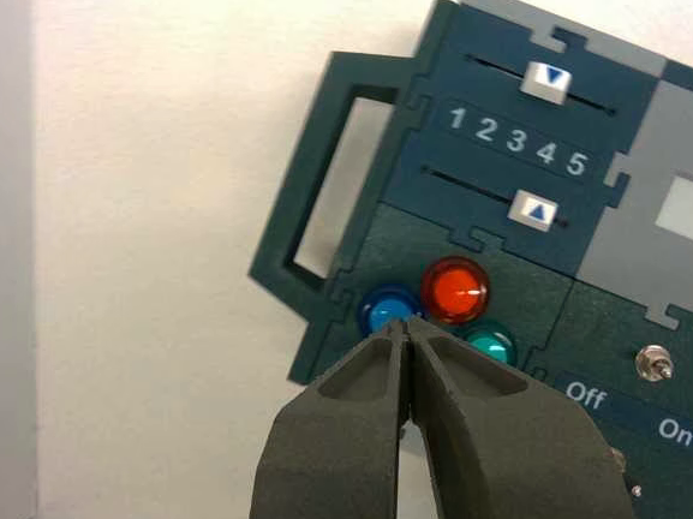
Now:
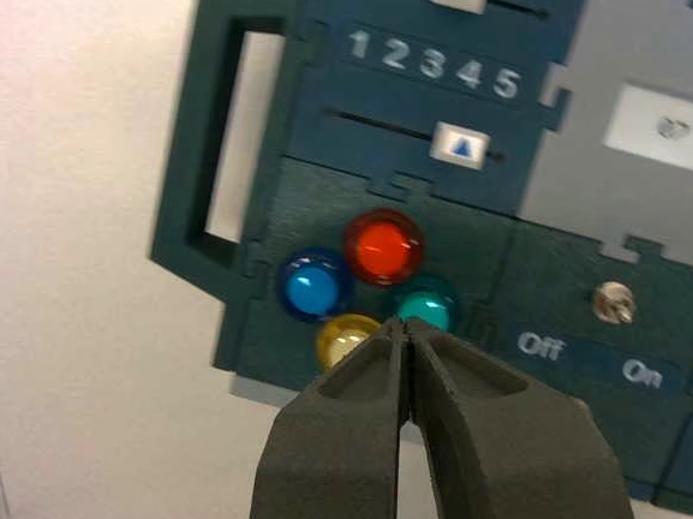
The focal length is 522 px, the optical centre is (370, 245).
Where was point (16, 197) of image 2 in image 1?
[111, 210]
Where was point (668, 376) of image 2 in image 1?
out of view
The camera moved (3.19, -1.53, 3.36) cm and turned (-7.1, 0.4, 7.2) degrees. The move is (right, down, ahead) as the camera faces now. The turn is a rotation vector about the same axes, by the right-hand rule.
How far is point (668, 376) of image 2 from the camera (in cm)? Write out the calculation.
Same point in image 1: out of view, so can't triangulate
Estimated depth ~ 18.6 cm
